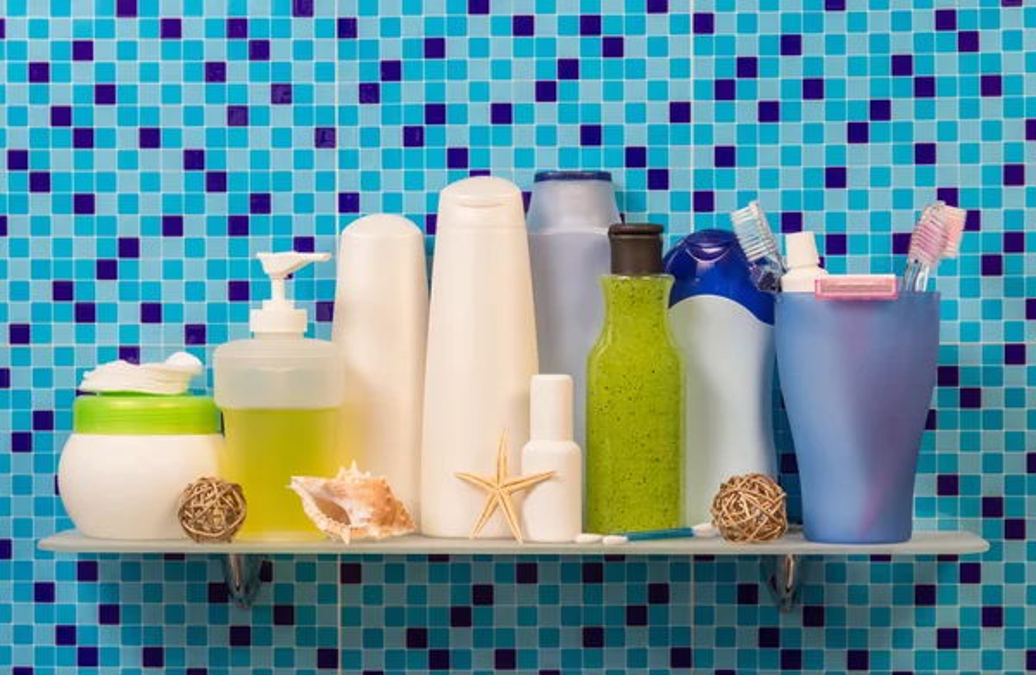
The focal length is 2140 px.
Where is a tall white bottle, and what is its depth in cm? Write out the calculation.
Location: (473, 353)
Endpoints: (460, 536), (487, 176)
Size in the image = sqrt((487 - 460)**2 + (536 - 176)**2) = 361 px
Actual size ~ 21.0 cm
Distance = focal length * actual size / size in the image = 2140 * 21.0 / 361 = 124.5 cm
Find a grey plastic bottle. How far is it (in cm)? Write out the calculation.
Location: (570, 271)
Endpoints: (570, 171), (577, 441)
Size in the image = sqrt((577 - 570)**2 + (441 - 171)**2) = 270 px
Actual size ~ 16.2 cm
Distance = focal length * actual size / size in the image = 2140 * 16.2 / 270 = 128.4 cm
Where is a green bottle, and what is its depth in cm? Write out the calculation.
Location: (636, 394)
Endpoints: (632, 529), (636, 225)
Size in the image = sqrt((636 - 632)**2 + (529 - 225)**2) = 304 px
Actual size ~ 17.6 cm
Distance = focal length * actual size / size in the image = 2140 * 17.6 / 304 = 123.9 cm
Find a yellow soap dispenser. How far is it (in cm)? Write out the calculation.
Location: (278, 408)
Endpoints: (275, 539), (285, 252)
Size in the image = sqrt((285 - 275)**2 + (539 - 252)**2) = 287 px
Actual size ~ 16.8 cm
Distance = focal length * actual size / size in the image = 2140 * 16.8 / 287 = 125.3 cm
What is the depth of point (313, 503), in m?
1.215
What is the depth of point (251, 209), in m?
1.350
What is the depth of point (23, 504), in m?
1.352
